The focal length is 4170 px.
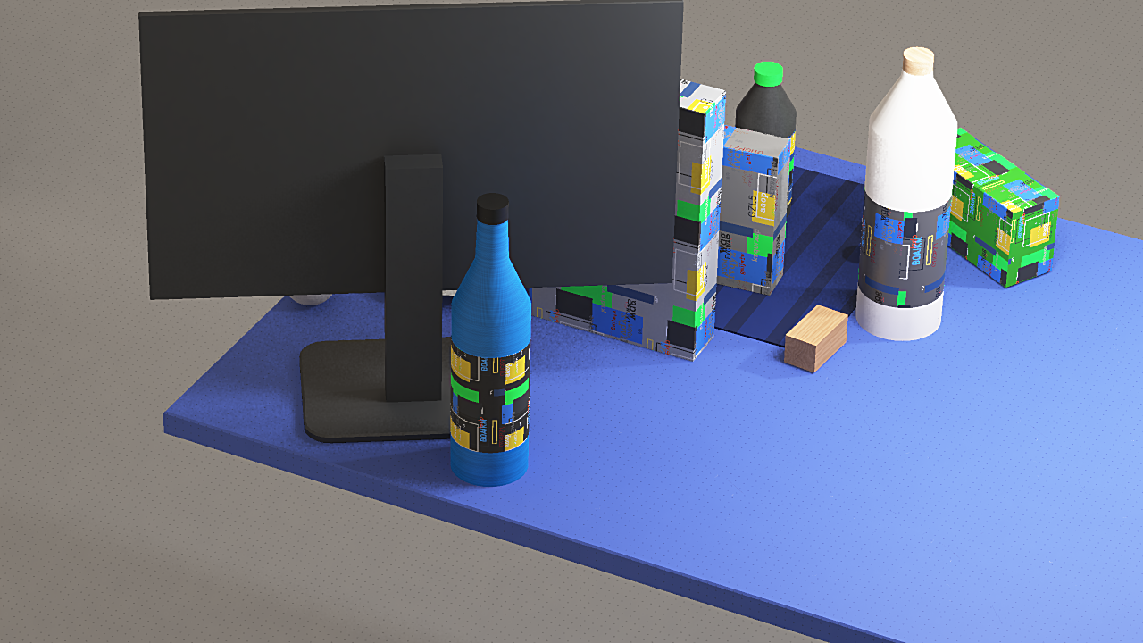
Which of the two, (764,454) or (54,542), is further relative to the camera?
(54,542)

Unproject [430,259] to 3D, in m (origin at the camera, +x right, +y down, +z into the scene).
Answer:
(-0.136, -0.060, 4.046)

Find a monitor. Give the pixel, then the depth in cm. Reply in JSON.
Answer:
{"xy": [404, 169], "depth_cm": 398.7}

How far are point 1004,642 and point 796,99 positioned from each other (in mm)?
2675

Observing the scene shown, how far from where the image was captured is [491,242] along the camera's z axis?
390.8 centimetres

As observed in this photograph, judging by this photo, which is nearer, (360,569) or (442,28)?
(442,28)

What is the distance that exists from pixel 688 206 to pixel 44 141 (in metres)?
2.353

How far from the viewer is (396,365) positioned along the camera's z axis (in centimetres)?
411.0

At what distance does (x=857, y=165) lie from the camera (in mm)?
4550

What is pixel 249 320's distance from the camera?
589.6cm

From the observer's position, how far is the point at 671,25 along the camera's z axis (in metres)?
3.957

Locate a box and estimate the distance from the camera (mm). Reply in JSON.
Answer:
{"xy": [753, 210], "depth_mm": 4276}

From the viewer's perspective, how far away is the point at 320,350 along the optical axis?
4.208 m

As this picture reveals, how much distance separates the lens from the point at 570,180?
13.262 feet

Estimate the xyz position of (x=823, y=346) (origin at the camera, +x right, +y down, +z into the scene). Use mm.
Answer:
(254, 25, 4207)

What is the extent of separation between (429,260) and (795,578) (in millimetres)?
476

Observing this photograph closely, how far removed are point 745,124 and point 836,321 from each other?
273mm

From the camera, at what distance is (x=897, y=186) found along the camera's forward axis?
13.664ft
